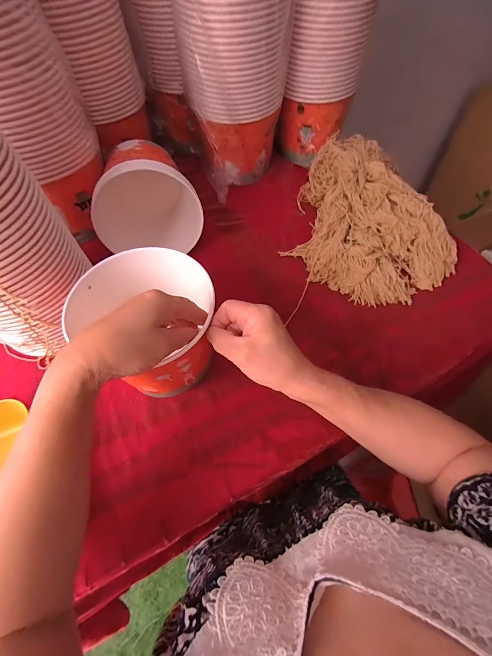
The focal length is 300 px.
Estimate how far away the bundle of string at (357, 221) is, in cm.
52.3
